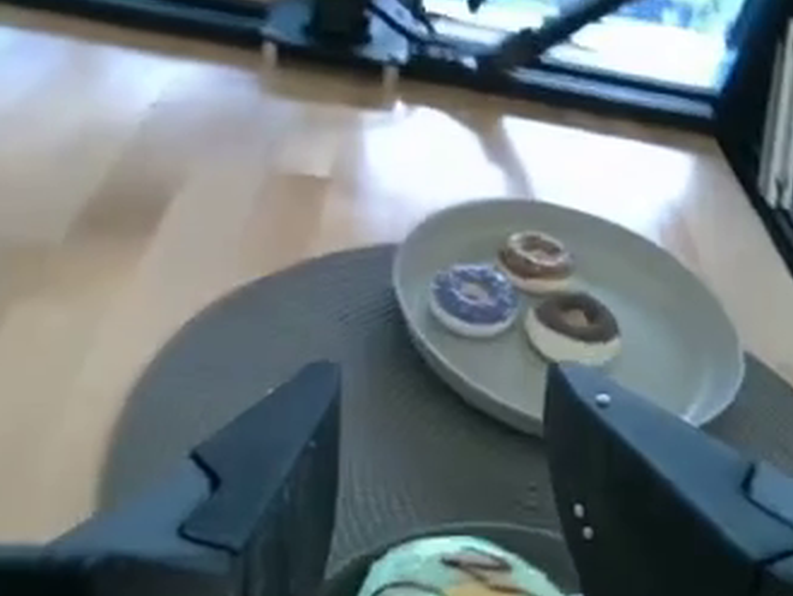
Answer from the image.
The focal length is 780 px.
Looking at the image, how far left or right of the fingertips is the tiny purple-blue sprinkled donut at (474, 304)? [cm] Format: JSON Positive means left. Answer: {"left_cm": -5.5}
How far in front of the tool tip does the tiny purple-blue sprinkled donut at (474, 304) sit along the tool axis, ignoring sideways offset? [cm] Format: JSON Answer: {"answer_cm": 30.7}
